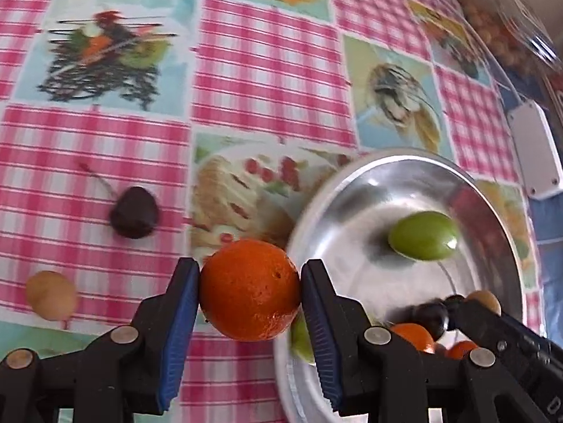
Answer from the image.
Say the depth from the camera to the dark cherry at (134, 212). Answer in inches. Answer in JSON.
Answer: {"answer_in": 6.9}
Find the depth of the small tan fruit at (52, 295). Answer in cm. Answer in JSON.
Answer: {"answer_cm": 14.3}
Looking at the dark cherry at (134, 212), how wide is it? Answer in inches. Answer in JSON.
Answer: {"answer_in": 1.0}
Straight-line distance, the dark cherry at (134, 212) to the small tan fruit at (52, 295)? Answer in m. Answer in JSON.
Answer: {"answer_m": 0.060}
